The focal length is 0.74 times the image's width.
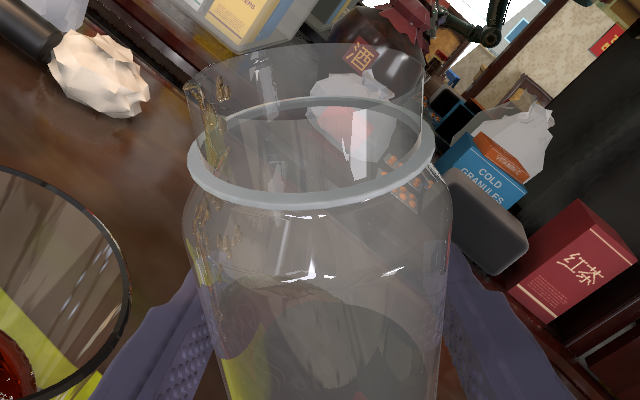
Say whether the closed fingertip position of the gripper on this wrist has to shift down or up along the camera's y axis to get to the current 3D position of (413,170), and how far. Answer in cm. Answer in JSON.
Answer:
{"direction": "up", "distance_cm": 2.9}

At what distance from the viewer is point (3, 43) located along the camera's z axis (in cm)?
40.3

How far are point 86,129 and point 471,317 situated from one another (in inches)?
14.56

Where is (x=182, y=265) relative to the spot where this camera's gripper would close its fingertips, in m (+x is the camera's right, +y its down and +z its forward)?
(-0.104, 0.025, 0.185)

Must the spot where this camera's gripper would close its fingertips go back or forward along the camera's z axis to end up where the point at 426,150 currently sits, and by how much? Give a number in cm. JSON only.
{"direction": "back", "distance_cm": 6.7}

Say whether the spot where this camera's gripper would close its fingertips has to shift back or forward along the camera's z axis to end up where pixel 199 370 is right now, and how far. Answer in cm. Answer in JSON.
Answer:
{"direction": "back", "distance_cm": 4.2}

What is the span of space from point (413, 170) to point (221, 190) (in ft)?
0.123

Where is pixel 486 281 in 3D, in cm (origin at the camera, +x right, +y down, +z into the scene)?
(22.1, 10.8, 63.2)

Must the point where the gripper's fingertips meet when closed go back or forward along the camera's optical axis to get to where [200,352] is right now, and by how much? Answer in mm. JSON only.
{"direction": "back", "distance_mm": 40}

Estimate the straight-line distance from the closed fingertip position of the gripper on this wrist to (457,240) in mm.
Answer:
512

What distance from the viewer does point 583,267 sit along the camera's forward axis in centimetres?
61.8

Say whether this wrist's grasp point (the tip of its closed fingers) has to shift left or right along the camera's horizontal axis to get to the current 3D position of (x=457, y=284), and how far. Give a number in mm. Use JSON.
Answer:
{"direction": "right", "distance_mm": 35}

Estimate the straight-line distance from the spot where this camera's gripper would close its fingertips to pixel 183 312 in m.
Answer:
0.057

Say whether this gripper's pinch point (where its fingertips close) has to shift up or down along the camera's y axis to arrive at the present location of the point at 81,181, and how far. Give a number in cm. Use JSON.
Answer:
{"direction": "up", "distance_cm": 3.7}

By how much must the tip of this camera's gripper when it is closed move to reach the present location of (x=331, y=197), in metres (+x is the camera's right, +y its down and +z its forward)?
(-0.001, -0.024, -0.080)

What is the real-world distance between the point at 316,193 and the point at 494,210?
59.8 cm

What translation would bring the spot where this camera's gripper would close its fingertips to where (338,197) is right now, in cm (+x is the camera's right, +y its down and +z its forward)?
(0.1, -2.4, -8.0)

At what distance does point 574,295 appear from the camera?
63.6 cm

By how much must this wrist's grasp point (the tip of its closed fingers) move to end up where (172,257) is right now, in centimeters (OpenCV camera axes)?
(-11.2, 1.9, 18.4)

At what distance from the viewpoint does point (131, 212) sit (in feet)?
1.172
